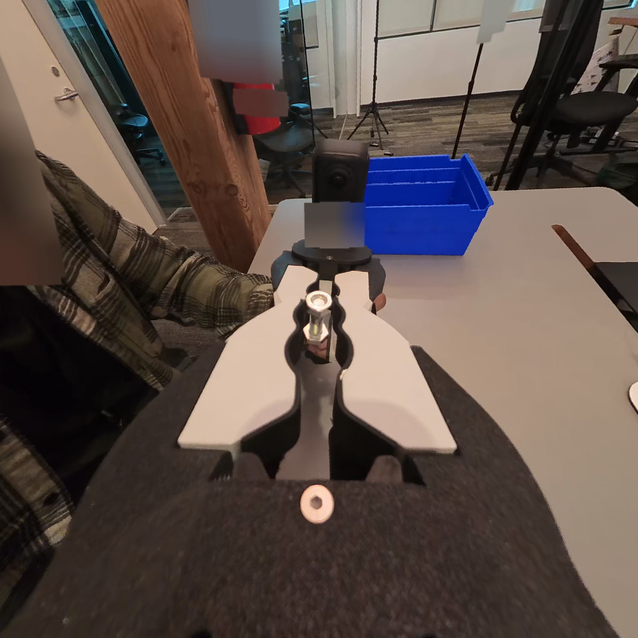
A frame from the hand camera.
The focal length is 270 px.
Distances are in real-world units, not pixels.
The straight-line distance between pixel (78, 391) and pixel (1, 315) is 10.7 cm.
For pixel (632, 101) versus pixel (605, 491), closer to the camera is pixel (605, 491).
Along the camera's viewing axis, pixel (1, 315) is 25.5 cm out.
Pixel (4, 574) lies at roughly 24.7 cm from the camera.
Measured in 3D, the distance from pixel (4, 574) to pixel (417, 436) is 41.8 cm.
